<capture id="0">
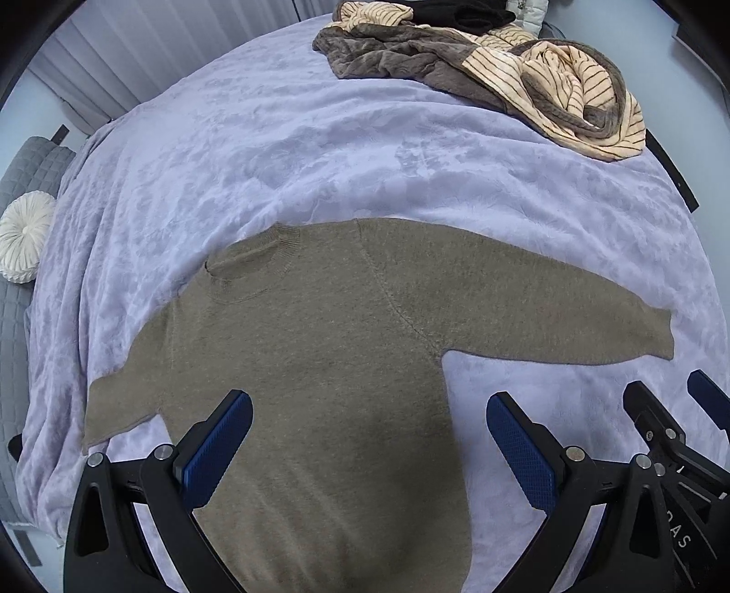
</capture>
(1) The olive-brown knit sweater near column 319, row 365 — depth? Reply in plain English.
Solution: Depth: 317 mm.
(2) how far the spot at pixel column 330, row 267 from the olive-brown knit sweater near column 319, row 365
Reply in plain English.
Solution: My estimate is 119 mm.
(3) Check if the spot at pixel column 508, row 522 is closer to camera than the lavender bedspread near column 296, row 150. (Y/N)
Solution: Y
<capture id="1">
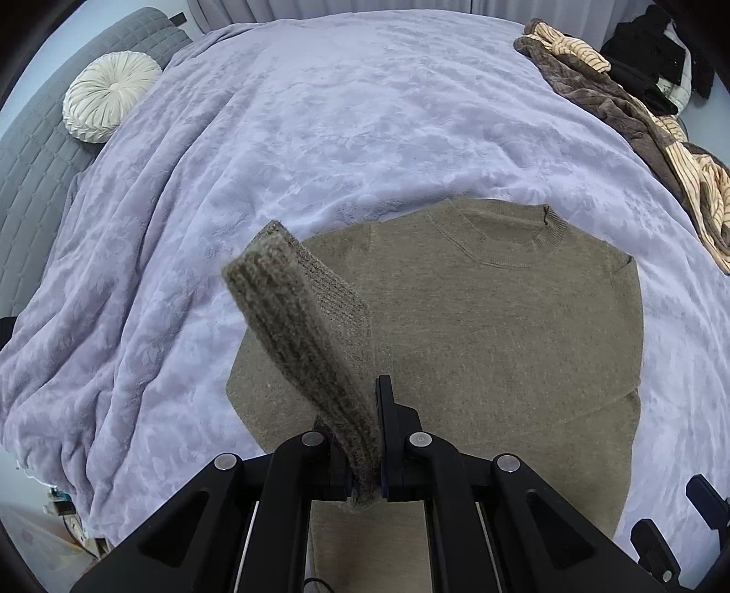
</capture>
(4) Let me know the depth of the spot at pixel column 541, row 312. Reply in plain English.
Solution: Close to 265 mm.
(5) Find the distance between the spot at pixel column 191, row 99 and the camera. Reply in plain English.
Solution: I'd say 437 mm.
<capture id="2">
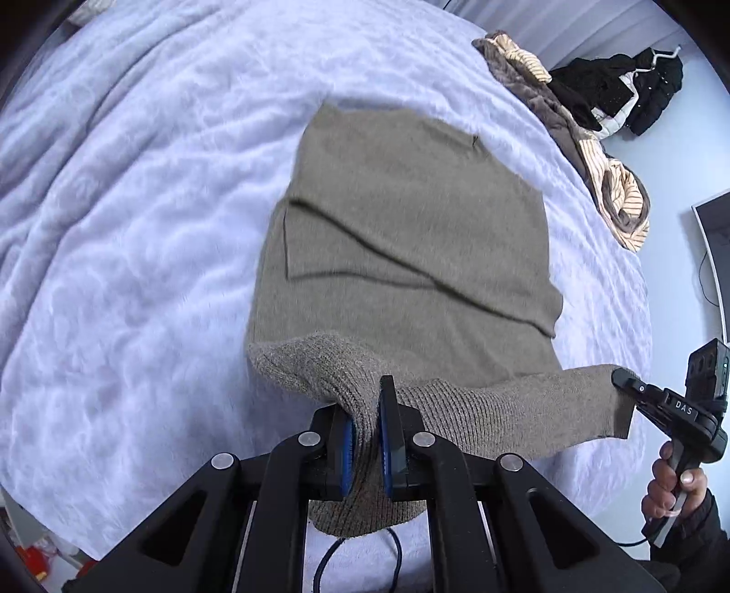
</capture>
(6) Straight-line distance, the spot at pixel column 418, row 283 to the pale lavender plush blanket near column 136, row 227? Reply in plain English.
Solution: About 343 mm, straight-line.
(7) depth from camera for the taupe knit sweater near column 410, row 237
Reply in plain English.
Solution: Close to 328 mm.
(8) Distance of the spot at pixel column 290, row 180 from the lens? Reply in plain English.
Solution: Close to 303 mm.
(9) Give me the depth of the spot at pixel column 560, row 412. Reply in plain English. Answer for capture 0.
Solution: About 256 mm.
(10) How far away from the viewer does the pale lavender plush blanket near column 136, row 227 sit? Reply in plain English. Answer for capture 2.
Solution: Estimated at 232 mm.
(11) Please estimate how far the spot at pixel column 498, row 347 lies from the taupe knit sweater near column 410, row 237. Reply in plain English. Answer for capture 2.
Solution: About 181 mm.
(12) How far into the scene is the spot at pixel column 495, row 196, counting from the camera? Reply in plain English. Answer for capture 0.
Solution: It's 314 mm away.
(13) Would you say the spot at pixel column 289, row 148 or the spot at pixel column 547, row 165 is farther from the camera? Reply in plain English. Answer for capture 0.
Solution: The spot at pixel column 289, row 148 sits farther back.
